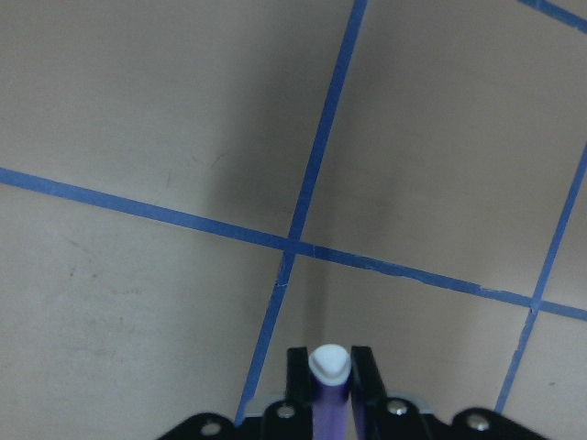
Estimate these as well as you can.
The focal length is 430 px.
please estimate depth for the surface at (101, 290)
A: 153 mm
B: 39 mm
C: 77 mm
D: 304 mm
D
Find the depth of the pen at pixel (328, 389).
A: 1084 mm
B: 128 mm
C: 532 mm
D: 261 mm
B
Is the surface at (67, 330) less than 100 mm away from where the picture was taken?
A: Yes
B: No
B
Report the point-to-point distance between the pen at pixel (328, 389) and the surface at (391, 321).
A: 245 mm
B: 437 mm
A
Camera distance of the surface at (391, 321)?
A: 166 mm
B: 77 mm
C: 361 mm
C
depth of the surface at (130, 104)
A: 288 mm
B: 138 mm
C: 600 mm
A
